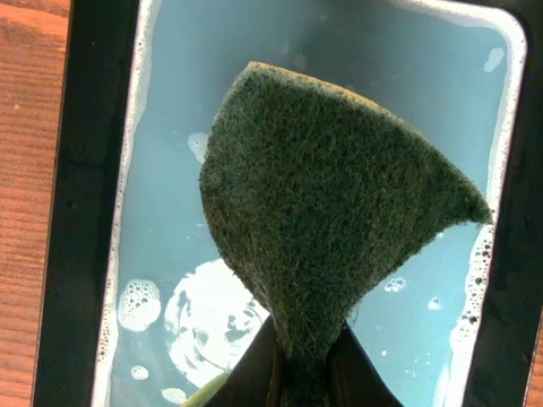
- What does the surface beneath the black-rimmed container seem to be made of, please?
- It seems to be made of wood with a reddish-brown grain.
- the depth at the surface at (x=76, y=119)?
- 14.4 cm
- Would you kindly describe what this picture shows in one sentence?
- A dark gripper holds a green scouring sponge above a black-rimmed container of cloudy, soapy water on a reddish-brown wooden surface.
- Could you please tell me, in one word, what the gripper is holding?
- Sponge
